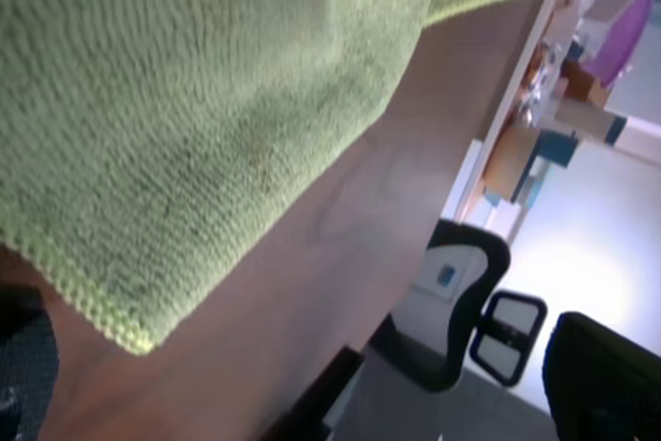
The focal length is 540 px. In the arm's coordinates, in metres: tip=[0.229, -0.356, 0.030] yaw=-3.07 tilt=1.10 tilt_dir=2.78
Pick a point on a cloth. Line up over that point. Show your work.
Cloth: at (106, 30)
Spot straight below the gripper: (142, 255)
Gap right in the picture ≈ 0.012 m, after correcting for the viewing angle (in raw pixels, the point is left of the landing spot)
Gap up in the picture ≈ 0.044 m
Picture right, in the arm's axes = (cos(yaw), sin(yaw)) = (cos(-3.07), sin(-3.07)) = (-0.997, -0.072)
Picture up, in the arm's axes = (-sin(yaw), cos(yaw)) = (0.072, -0.997)
Move = gap right × picture right + gap up × picture up = 0.012 × (-0.997, -0.072) + 0.044 × (0.072, -0.997) = (-0.009, -0.045) m
Goal = tip + move = (0.229, -0.356) + (-0.009, -0.045) = (0.220, -0.401) m
Distance to move = √((-0.009)² + (-0.045)²) = 0.046 m
Lined up already (within 0.02 m)? 0.046 ≥ 0.02, so no
